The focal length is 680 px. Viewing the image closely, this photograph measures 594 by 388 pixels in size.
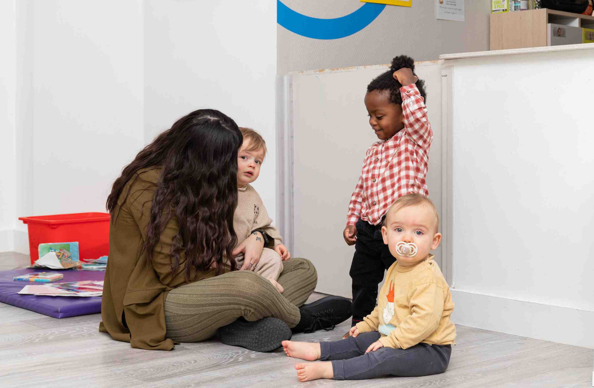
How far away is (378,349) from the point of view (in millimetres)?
1827

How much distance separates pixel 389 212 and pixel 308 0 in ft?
5.58

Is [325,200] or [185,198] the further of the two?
[325,200]

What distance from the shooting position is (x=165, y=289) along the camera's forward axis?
2.15 meters

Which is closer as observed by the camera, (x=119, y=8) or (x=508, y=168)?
(x=508, y=168)

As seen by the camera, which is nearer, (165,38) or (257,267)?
(257,267)

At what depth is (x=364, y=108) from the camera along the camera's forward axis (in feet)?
9.32

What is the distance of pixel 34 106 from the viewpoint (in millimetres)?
4004

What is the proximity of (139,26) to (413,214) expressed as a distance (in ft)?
9.52

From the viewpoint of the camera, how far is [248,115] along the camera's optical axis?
10.9 feet

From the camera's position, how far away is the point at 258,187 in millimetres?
3281

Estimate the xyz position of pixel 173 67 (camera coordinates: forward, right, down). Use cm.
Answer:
(390, -71, -73)

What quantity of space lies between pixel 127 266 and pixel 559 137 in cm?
144

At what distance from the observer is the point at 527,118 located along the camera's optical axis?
89.8 inches

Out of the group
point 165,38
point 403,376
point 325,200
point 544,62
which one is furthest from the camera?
point 165,38

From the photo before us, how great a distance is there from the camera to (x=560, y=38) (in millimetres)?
4184

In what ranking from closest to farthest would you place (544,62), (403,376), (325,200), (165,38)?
1. (403,376)
2. (544,62)
3. (325,200)
4. (165,38)

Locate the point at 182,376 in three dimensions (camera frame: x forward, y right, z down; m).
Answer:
(1.83, -0.31, 0.49)

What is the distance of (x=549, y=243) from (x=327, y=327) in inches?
31.9

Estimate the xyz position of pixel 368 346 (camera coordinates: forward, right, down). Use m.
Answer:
(1.89, 0.20, 0.43)

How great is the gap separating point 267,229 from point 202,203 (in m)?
0.41

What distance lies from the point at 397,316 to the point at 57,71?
292cm

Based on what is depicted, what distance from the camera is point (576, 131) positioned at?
7.13ft
